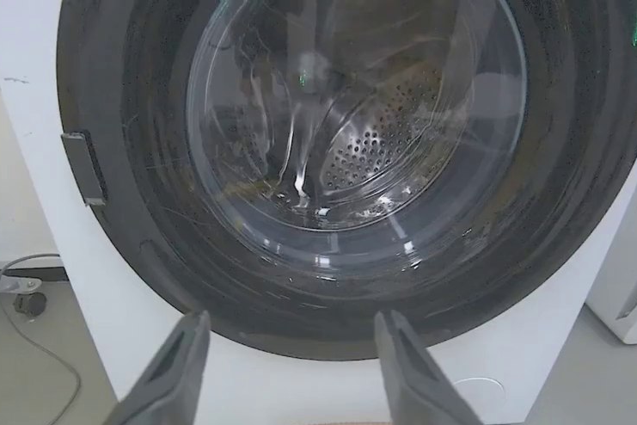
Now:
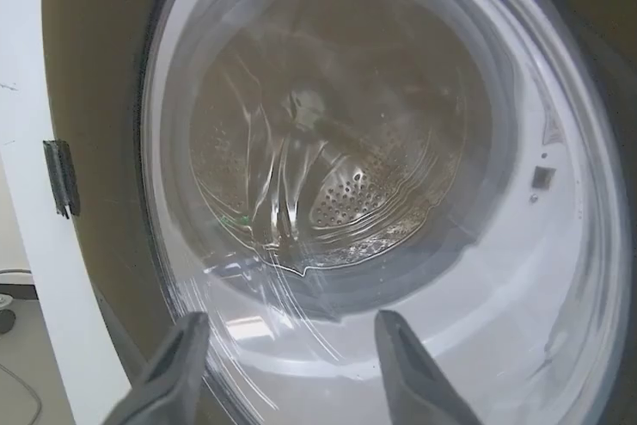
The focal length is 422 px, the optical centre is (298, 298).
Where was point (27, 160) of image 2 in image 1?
[46, 150]
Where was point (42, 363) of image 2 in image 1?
[76, 341]
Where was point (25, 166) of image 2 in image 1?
[44, 156]
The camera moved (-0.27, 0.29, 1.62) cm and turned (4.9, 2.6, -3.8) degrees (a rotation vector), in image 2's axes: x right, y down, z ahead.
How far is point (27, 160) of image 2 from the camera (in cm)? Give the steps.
Match in image 1: (46, 150)
Lens distortion: small
Without the rotation = (46, 150) rotated by (-4.9, -2.6, 3.8) degrees = (36, 169)
Shift in x = 36 − 27 = 9 px, too small to triangulate
Depth by eye ≈ 36.0 cm
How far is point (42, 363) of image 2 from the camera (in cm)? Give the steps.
Match in image 1: (76, 341)
Lens distortion: small
Without the rotation = (76, 341) rotated by (-4.9, -2.6, 3.8) degrees = (45, 363)
Shift in x = 45 − 42 = 3 px, too small to triangulate
Depth by eye ≈ 84.0 cm
